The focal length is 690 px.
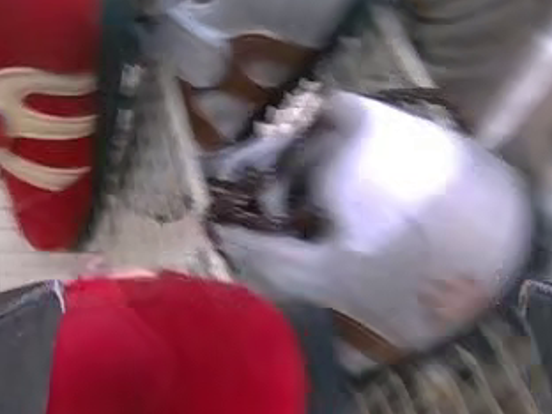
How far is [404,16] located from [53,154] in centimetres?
13.1

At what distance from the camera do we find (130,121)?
27.9cm

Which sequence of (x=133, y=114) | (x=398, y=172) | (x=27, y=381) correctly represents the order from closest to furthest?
(x=27, y=381) → (x=398, y=172) → (x=133, y=114)

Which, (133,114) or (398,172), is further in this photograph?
(133,114)

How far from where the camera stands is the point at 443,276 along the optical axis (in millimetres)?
160

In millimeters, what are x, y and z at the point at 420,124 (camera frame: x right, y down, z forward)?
(34, -19, 168)

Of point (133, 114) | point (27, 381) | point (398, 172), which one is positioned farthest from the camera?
point (133, 114)

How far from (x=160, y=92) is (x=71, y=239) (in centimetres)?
8.2

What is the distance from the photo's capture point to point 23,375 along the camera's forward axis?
83 mm

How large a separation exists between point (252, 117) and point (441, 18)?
0.080 metres

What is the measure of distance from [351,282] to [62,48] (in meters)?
0.121

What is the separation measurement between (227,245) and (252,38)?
90 millimetres

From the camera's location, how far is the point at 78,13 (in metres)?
0.215

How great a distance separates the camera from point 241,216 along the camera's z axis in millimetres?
183

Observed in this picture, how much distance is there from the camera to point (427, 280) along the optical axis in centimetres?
16.1

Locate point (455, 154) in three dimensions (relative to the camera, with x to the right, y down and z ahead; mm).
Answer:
(41, -12, 161)

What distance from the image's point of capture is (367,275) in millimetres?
162

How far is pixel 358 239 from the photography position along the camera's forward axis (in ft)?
0.528

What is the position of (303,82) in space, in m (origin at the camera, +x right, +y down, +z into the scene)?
(0.010, -0.046, 0.262)

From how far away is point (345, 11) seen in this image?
9.57 inches

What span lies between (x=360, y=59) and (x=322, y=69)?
0.015 m

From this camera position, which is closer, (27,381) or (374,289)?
(27,381)

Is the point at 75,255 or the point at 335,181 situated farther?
the point at 75,255
